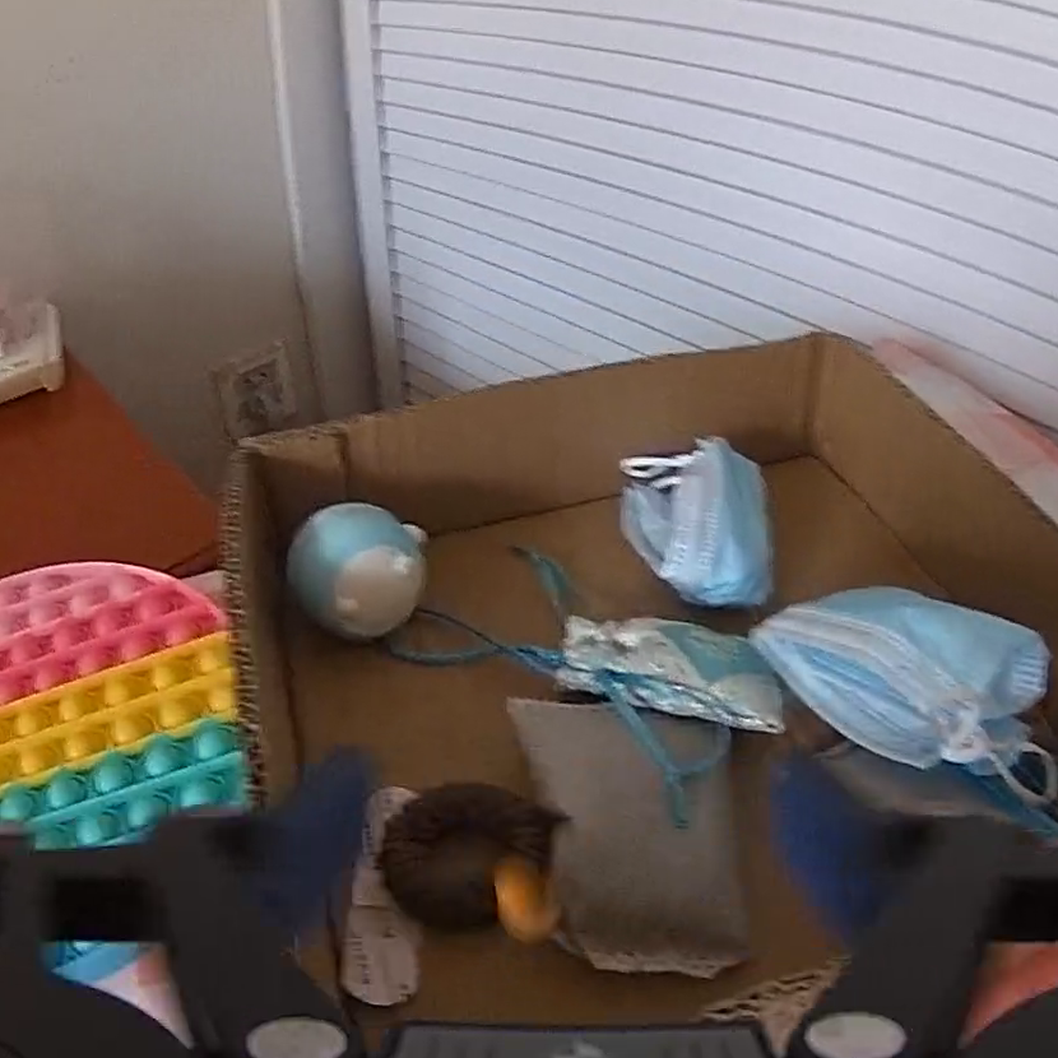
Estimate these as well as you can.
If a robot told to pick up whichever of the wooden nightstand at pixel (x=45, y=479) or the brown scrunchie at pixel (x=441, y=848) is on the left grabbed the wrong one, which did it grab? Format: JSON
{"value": "the brown scrunchie"}

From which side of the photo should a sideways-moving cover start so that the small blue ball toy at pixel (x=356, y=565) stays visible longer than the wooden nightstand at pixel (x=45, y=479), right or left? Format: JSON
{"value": "left"}

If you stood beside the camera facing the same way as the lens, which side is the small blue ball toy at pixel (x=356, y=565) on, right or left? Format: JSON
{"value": "left"}

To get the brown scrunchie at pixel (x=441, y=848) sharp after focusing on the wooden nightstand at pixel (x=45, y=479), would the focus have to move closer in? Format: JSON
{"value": "yes"}

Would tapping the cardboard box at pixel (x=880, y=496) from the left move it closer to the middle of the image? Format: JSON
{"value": "no"}

